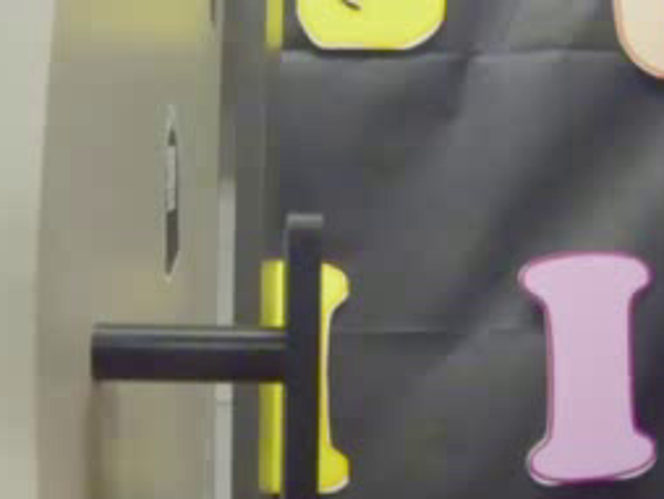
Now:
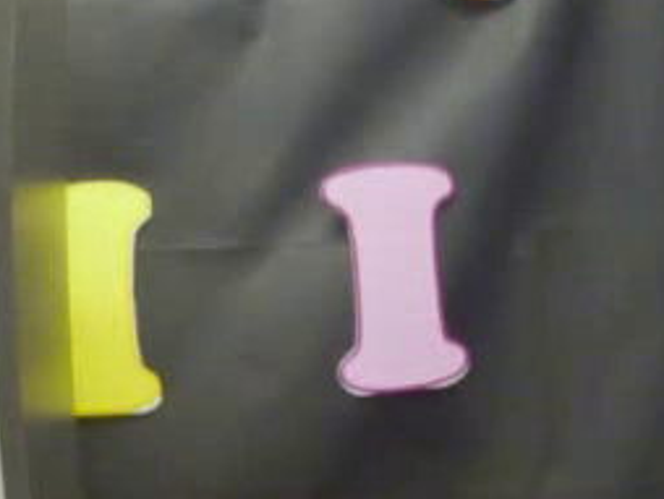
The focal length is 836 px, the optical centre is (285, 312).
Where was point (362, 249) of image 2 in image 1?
[557, 338]
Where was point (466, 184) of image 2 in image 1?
[662, 274]
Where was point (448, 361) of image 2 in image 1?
[635, 453]
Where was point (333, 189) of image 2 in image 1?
[531, 277]
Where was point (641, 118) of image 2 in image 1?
out of view
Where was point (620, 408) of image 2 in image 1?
out of view
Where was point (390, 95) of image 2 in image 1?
[587, 179]
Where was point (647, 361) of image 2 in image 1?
out of view
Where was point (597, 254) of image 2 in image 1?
out of view
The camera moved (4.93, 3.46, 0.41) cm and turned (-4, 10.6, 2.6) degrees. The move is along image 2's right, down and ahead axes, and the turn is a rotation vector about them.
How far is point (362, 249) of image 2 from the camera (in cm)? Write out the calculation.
Match in image 1: (557, 338)
Lens distortion: too large to triangulate
Depth by eye ≈ 94.9 cm
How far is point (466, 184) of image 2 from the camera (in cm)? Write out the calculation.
Match in image 1: (662, 274)
Lens distortion: too large to triangulate
Depth by eye ≈ 96.0 cm
